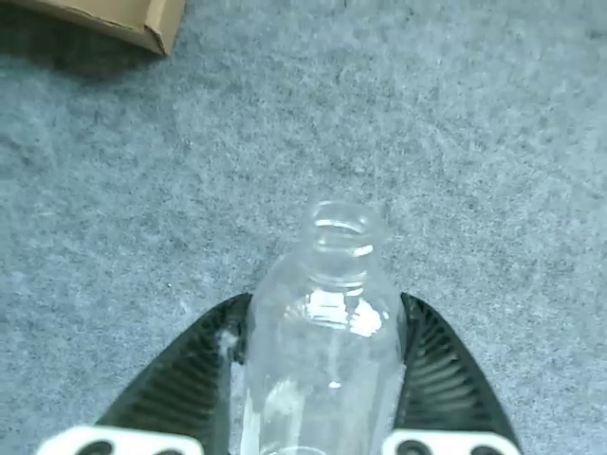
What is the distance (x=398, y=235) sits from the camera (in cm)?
25.0

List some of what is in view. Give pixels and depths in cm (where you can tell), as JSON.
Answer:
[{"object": "box", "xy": [114, 20], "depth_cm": 18.0}, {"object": "clear bottle", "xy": [328, 351]}]

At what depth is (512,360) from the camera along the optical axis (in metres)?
0.272

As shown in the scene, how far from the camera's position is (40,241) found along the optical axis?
221mm

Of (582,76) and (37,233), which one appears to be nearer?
(37,233)

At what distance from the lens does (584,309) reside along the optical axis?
27.4 centimetres

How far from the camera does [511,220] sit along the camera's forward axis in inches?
10.19

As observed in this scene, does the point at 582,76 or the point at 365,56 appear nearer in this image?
the point at 365,56

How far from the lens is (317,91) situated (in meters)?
0.233

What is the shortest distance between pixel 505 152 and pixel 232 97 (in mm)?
160

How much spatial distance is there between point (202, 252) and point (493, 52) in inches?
7.87

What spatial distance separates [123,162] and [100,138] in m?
0.016

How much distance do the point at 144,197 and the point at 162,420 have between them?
0.551 feet

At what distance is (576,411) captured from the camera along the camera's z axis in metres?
0.284

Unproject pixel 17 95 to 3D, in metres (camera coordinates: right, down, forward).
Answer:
(-0.147, -0.066, 0.211)

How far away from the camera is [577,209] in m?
0.265

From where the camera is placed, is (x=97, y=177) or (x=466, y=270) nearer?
(x=97, y=177)

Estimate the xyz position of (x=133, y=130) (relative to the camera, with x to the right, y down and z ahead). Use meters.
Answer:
(-0.094, -0.050, 0.221)
